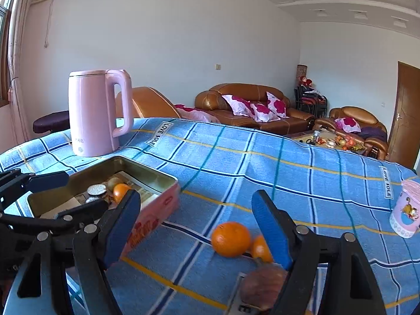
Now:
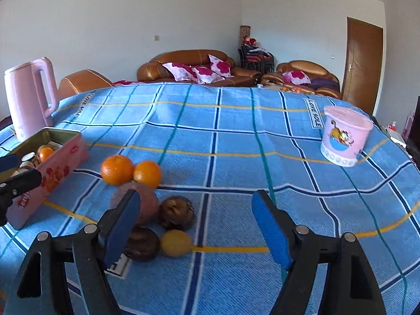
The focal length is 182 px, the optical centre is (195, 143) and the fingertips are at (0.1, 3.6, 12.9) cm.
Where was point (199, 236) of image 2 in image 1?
[313, 309]
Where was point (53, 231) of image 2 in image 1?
[146, 304]
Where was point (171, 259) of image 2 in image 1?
out of view
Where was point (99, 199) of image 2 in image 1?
[208, 271]
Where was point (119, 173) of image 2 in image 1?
[236, 245]
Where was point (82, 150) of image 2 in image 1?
[175, 200]
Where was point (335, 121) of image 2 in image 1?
[410, 198]
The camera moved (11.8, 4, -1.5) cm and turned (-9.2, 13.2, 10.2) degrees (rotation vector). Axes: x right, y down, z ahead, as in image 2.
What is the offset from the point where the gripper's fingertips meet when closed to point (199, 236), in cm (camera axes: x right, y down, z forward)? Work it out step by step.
Same point in image 1: (313, 309)
Lens distortion: too large to triangulate
Depth ≈ 16.2 cm
Right of the camera ≈ 0.4 cm
Down from the camera ≈ 9.2 cm
From the fingertips = (right, down, depth) − fingertips = (0.4, 9.2, 16.2) − (0.1, 3.6, 12.9) = (0.3, 5.6, 3.3) cm
Would closing now pinch that exact spot? no
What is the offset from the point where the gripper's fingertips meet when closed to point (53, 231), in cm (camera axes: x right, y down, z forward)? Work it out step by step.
Same point in image 1: (146, 304)
Lens distortion: too large to triangulate
Depth ≈ 14.6 cm
Right of the camera ≈ -16.6 cm
Down from the camera ≈ 10.3 cm
From the fingertips = (right, down, depth) − fingertips = (-16.6, 10.3, 14.6) − (0.1, 3.6, 12.9) = (-16.7, 6.7, 1.7) cm
Would closing now pinch that exact spot? no
